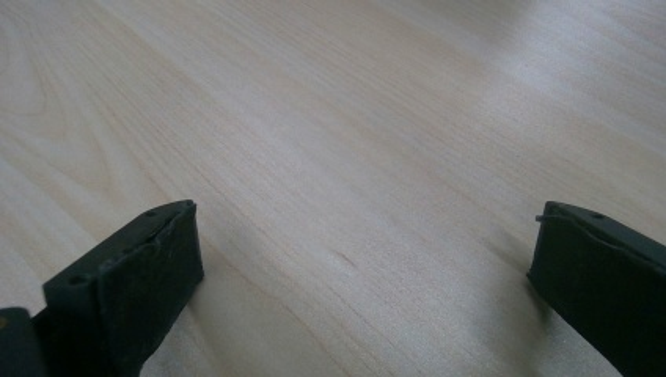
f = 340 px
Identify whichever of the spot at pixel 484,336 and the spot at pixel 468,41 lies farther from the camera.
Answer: The spot at pixel 468,41 is the farther one.
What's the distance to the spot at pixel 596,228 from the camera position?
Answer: Roughly 6.4 cm.
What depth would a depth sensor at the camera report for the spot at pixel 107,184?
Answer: It's about 11.0 cm away.
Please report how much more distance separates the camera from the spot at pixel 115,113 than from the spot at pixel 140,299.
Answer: Approximately 5.9 cm.
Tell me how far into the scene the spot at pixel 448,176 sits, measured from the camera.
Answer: Somewhere near 11.1 cm.
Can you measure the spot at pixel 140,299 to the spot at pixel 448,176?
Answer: The distance is about 9.1 cm.
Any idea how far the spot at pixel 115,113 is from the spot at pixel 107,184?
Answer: 2.9 cm or so.
